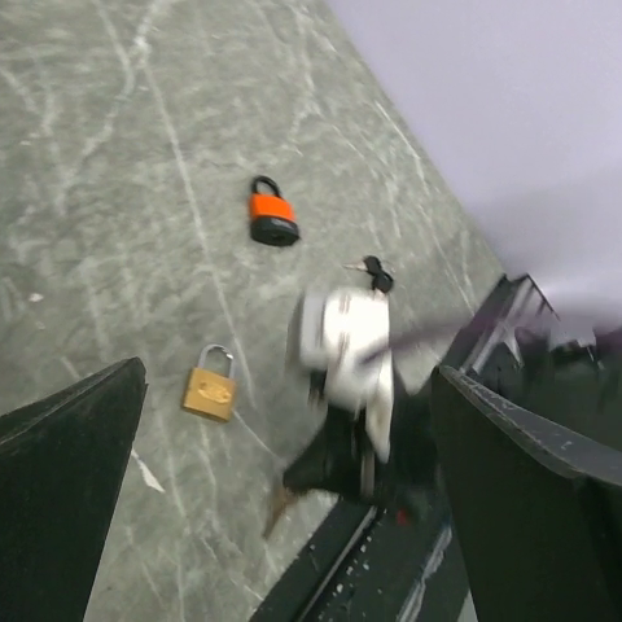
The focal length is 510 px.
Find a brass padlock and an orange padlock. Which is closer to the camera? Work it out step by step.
Brass padlock: at (210, 391), depth ~ 36.7 cm
Orange padlock: at (274, 227), depth ~ 45.5 cm
Compare the depths: 36.7 < 45.5
Closer: brass padlock
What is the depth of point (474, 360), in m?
0.617
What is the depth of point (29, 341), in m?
0.316
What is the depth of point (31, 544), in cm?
9.0
